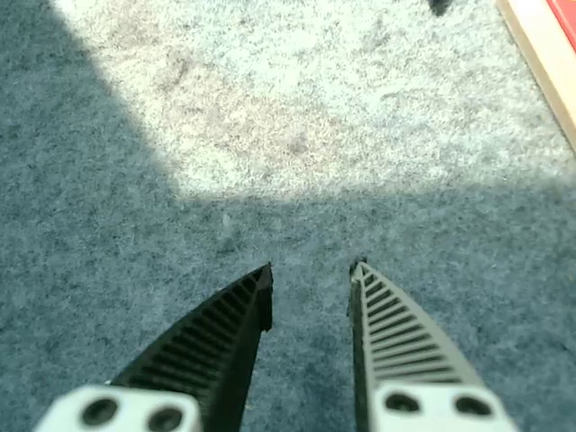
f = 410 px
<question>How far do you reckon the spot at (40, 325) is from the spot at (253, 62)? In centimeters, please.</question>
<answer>It's about 14.3 cm.</answer>
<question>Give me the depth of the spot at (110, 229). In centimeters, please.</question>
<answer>Close to 17.3 cm.</answer>
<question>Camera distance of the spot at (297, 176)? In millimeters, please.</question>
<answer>About 158 mm.</answer>
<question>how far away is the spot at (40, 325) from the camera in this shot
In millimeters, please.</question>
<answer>Roughly 173 mm.</answer>
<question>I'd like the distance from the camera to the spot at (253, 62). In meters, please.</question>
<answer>Roughly 0.172 m from the viewpoint.</answer>
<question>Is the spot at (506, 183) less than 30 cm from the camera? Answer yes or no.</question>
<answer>yes</answer>
